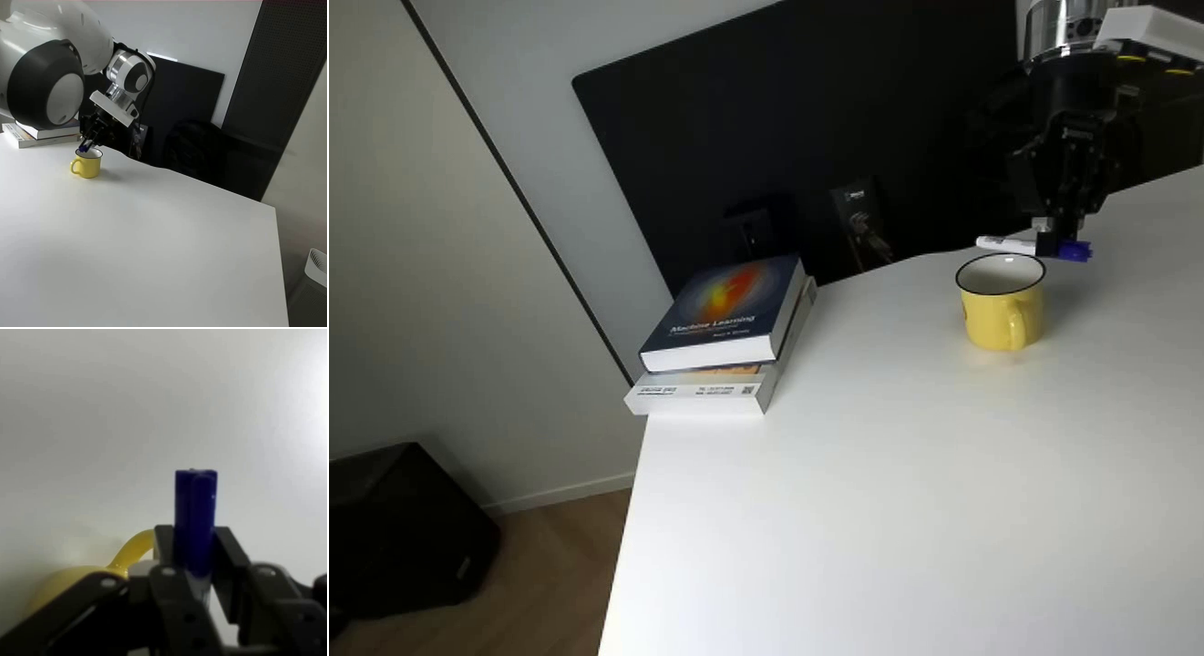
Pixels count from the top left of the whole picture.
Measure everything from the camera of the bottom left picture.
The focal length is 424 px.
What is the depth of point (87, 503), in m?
0.293
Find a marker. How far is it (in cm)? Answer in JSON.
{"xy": [195, 510], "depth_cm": 14.8}
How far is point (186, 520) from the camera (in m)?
0.150
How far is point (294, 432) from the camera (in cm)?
37.9
